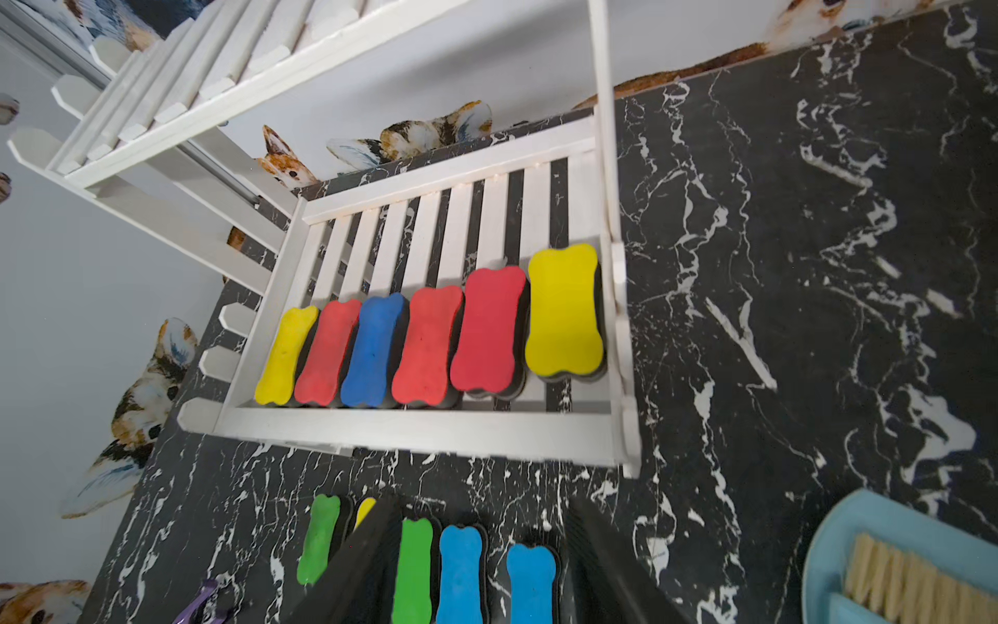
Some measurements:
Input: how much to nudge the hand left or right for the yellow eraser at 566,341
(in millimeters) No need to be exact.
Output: Close to 41mm to the right.
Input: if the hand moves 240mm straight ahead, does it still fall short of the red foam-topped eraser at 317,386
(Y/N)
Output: N
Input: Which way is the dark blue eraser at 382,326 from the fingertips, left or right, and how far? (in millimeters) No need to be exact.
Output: 68mm to the left, more or less.
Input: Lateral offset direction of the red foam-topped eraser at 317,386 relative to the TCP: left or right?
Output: Left!
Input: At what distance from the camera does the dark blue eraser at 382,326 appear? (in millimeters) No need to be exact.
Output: It's about 228mm away.
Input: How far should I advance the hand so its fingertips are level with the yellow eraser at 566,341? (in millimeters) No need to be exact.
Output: Estimated 91mm.
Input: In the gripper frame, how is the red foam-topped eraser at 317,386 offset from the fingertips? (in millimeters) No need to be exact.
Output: It's 112mm to the left, 54mm down and 124mm forward.
